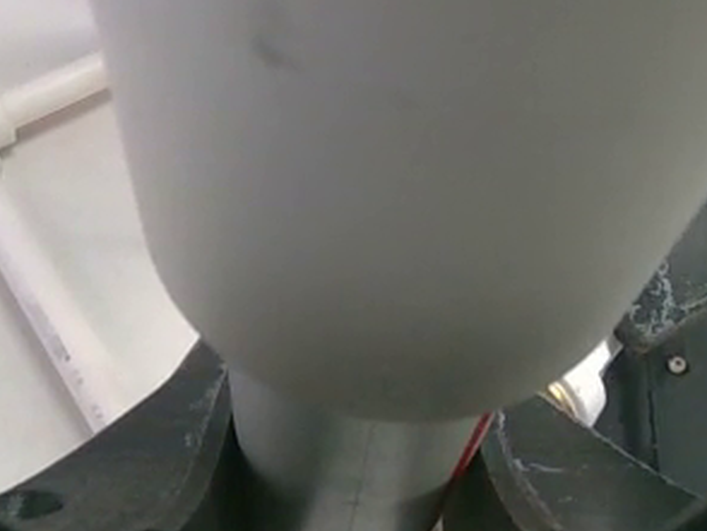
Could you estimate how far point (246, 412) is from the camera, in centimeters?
9.0 centimeters.
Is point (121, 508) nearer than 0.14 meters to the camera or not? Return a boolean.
True
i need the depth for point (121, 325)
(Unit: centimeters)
50.9 centimeters.
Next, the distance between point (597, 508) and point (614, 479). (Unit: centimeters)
0.9 centimeters.
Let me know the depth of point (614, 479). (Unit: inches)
3.2 inches.
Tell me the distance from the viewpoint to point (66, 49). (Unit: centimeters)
60.8 centimeters.
